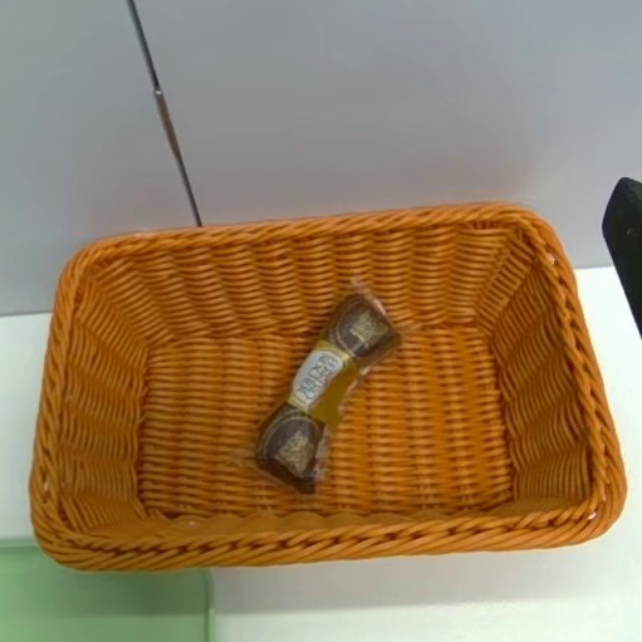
Longest visible extent of the orange basket? Answer in cm. Number only.
29.6
Measure the green tray at (5, 611) to the orange basket at (474, 464), straight line. Answer in cm. Number only.
28.6
